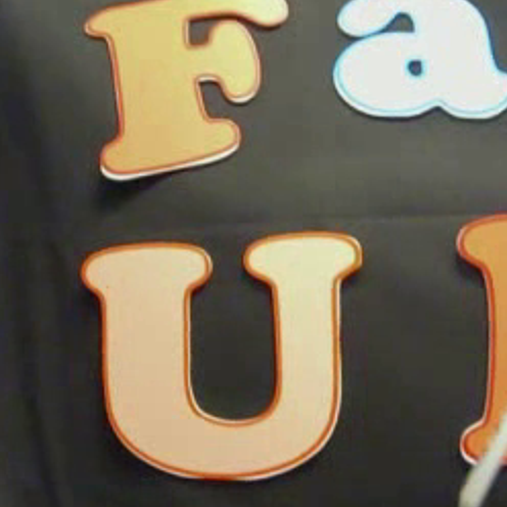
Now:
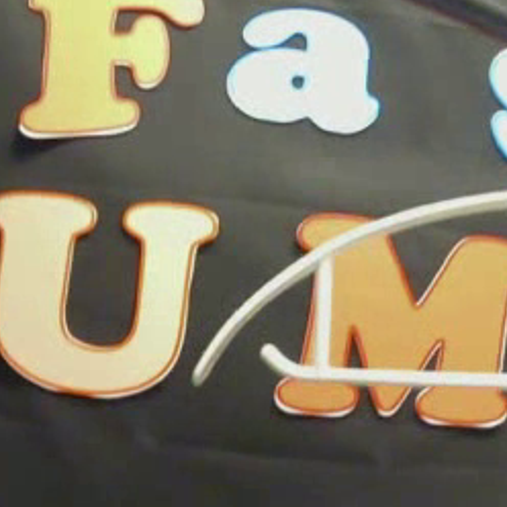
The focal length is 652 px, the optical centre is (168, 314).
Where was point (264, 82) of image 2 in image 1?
[377, 74]
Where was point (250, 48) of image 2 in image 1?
[350, 38]
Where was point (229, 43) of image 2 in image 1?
[326, 37]
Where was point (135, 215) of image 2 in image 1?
[258, 255]
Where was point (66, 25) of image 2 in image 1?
[133, 46]
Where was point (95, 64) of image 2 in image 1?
[175, 84]
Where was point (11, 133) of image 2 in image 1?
[93, 179]
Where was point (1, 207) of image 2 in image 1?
[96, 268]
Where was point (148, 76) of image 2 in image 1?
[240, 89]
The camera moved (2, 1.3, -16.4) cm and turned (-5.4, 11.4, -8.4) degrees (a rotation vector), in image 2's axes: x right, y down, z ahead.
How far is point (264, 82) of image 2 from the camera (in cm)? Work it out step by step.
Same point in image 1: (377, 74)
Lens distortion: too large to triangulate
Depth by eye ~ 88.8 cm
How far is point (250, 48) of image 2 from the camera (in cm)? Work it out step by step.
Same point in image 1: (350, 38)
Lens distortion: too large to triangulate
Depth by eye ~ 89.0 cm
